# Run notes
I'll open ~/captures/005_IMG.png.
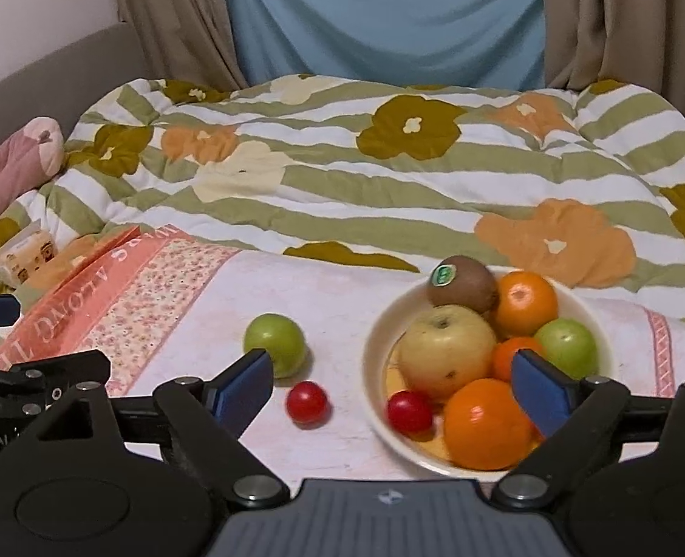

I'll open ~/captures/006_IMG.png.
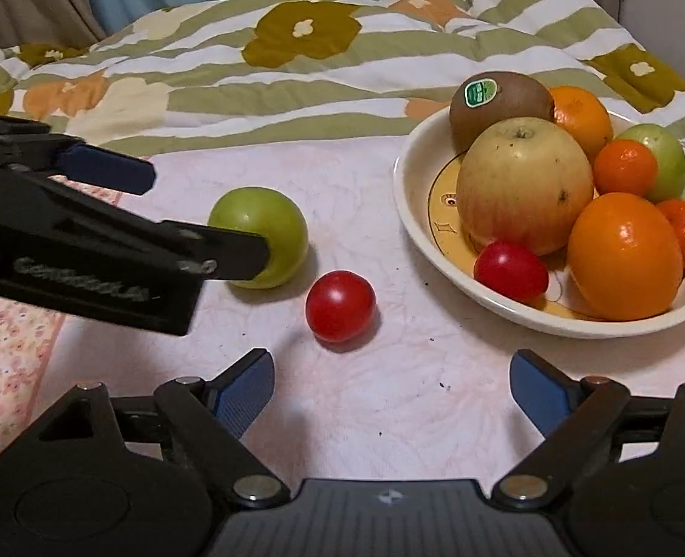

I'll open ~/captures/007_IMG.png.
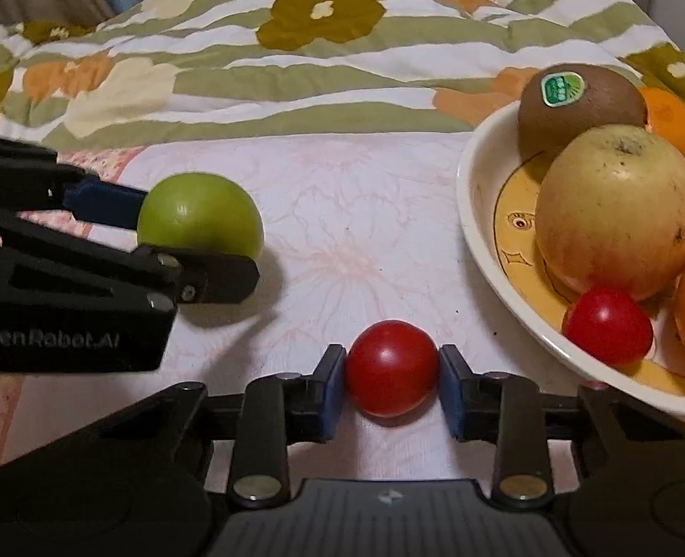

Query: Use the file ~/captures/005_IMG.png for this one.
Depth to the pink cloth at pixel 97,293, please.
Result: Its depth is about 0.50 m.
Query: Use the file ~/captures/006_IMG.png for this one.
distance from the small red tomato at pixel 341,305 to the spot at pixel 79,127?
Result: Looks like 0.84 m.
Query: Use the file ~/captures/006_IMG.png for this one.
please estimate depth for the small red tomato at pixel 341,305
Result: Depth: 0.20 m.
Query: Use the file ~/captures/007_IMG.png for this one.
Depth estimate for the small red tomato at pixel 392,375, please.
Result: Looks like 0.13 m.
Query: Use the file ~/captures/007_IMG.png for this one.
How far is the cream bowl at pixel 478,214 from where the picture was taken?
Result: Around 0.18 m.
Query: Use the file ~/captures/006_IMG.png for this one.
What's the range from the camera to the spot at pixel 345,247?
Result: It's 0.25 m away.
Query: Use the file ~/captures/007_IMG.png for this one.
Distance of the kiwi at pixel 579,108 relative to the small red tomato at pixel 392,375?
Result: roughly 0.14 m
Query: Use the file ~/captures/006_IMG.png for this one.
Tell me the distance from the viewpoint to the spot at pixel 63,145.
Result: Estimated at 0.17 m.
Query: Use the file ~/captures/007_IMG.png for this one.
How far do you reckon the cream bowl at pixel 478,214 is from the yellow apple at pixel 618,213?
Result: Just about 0.06 m.
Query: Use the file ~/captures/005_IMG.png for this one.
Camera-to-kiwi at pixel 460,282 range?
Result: Its depth is about 0.34 m.
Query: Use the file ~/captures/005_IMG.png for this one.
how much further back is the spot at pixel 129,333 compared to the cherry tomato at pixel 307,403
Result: That's about 0.12 m.
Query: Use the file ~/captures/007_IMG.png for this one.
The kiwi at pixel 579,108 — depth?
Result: It's roughly 0.17 m from the lens.
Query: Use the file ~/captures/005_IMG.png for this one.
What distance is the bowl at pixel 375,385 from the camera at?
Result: Close to 0.34 m.
